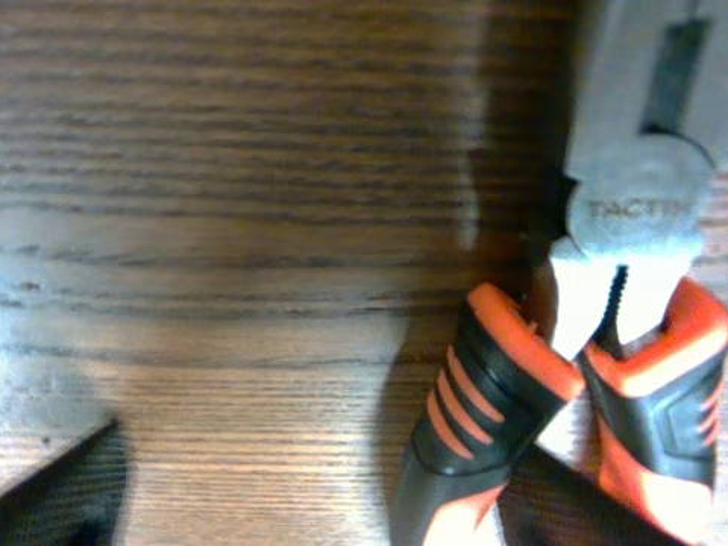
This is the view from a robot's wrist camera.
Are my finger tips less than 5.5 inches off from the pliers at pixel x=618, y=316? yes
